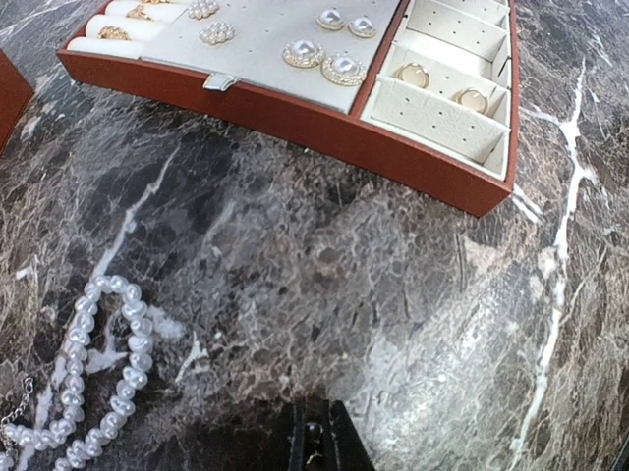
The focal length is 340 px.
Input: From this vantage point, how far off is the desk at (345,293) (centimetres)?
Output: Around 11 cm
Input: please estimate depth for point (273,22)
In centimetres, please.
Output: Around 12 cm
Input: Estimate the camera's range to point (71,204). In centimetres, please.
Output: Around 12 cm
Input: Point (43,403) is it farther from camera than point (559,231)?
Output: No
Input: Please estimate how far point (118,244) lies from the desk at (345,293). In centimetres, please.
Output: Around 8 cm
